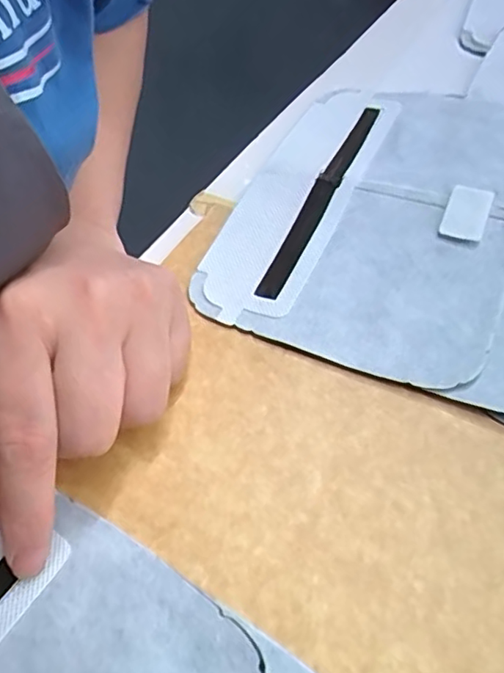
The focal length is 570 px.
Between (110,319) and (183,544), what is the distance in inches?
3.17

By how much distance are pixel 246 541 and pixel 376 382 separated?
0.264 ft

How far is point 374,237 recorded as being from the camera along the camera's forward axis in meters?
0.271

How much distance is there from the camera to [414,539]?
195 mm

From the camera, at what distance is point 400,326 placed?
0.240m

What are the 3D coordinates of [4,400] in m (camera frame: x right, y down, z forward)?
(-0.075, 0.019, 0.170)

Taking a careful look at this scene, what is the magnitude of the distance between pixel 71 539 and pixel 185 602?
0.150 feet

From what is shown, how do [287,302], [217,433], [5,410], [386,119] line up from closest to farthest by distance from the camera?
[5,410]
[217,433]
[287,302]
[386,119]

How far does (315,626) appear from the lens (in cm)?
18.0

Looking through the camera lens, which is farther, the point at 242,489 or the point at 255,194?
the point at 255,194

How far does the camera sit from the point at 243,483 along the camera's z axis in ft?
0.675

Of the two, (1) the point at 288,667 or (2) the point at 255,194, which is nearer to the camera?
(1) the point at 288,667

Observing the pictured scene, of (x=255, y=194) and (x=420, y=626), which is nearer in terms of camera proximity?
(x=420, y=626)

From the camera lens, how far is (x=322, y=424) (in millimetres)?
219

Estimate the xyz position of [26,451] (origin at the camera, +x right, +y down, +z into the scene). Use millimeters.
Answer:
(-68, 35, 169)

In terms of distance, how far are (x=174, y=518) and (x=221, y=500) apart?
0.017 m

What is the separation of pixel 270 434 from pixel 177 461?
36 mm

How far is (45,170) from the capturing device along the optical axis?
17.9cm

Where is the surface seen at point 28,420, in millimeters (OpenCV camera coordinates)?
(-67, 25, 170)

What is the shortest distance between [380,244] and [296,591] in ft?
0.514

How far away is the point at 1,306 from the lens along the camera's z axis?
17.9 centimetres

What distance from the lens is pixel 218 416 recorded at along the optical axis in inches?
8.70

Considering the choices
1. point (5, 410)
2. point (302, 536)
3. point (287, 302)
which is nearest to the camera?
point (5, 410)
